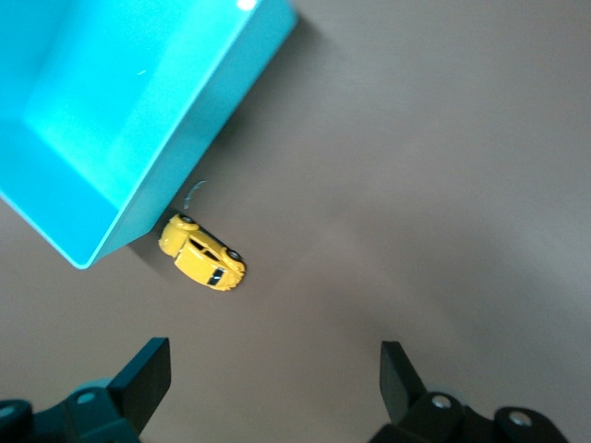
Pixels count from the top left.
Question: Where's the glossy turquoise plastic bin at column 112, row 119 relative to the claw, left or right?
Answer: Left.

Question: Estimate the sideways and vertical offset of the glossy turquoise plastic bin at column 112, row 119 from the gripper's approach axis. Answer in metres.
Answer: 0.207 m to the left, 0.163 m up.

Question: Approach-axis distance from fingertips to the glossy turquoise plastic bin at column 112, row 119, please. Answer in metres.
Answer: Roughly 0.265 m.

